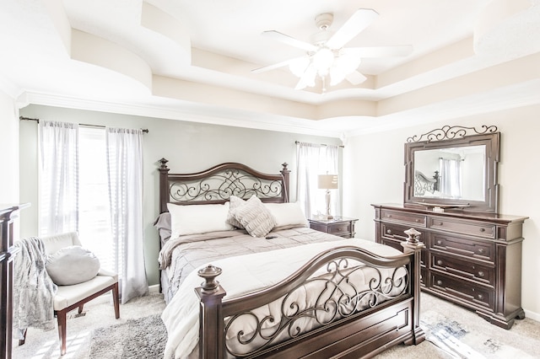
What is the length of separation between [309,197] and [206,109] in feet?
7.49

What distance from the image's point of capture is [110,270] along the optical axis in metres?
3.11

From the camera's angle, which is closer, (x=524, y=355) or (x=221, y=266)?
(x=221, y=266)

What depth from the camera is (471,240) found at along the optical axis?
2.91 m

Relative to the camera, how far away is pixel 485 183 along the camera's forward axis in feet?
10.2

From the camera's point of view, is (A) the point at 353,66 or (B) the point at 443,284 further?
(B) the point at 443,284

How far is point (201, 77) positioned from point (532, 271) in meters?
4.23

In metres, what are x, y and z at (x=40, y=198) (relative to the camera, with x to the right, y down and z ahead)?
(-2.47, 0.21, 2.78)

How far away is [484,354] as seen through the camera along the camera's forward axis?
86.8 inches

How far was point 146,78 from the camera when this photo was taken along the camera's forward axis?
255 centimetres

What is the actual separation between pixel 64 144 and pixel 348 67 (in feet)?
10.0

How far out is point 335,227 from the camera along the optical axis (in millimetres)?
4035

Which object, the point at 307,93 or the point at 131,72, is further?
the point at 307,93

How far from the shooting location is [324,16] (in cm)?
210

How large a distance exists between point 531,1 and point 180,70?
110 inches

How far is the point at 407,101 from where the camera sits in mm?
3402

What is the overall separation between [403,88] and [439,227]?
181 cm

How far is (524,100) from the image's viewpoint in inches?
110

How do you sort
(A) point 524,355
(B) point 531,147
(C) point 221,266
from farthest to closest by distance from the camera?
(B) point 531,147, (A) point 524,355, (C) point 221,266

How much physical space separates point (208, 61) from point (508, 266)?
3.80m

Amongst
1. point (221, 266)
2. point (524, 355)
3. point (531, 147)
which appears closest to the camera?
point (221, 266)

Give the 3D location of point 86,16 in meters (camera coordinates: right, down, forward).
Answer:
(-1.31, -1.17, 1.84)

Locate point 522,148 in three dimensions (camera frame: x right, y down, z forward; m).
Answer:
(2.78, -0.34, 2.84)
